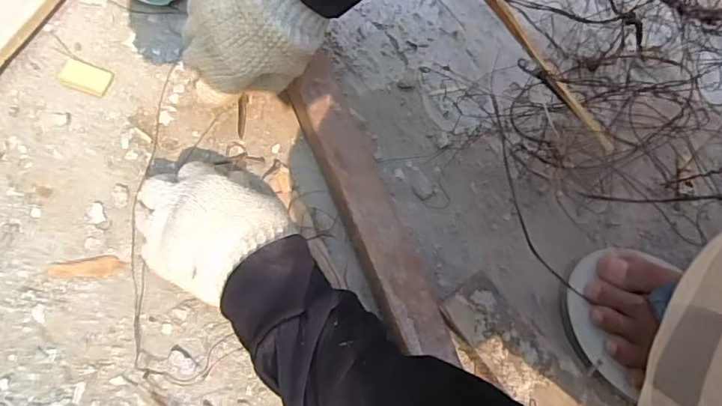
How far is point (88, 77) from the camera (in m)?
0.447
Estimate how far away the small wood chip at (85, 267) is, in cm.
41.6
